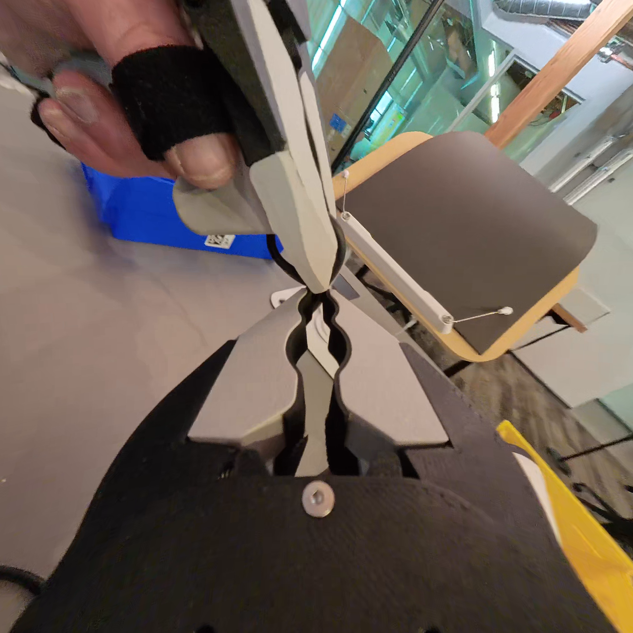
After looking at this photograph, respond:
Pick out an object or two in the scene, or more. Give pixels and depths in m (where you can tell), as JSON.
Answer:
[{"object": "band", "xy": [278, 256]}, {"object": "blue bin", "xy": [143, 212], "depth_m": 0.325}]

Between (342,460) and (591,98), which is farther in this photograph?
(591,98)

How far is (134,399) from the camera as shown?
239 millimetres

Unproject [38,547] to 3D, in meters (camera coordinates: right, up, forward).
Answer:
(-0.168, -0.139, 0.160)

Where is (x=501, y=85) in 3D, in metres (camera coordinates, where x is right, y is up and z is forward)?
(2.179, 2.723, 3.131)

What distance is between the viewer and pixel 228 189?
0.323 ft

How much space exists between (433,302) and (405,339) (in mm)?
333

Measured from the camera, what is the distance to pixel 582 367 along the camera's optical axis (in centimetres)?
359.9

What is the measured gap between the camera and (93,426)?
21.1 centimetres

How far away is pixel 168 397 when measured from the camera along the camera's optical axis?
0.073m

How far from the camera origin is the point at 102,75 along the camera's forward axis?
0.098 m

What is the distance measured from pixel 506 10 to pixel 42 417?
14.426 ft

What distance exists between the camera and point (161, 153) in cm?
8.6

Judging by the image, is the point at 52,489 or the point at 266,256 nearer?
the point at 52,489

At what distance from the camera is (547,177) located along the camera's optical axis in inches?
131.65

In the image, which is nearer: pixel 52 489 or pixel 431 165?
pixel 52 489

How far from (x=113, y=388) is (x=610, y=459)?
5.411 meters
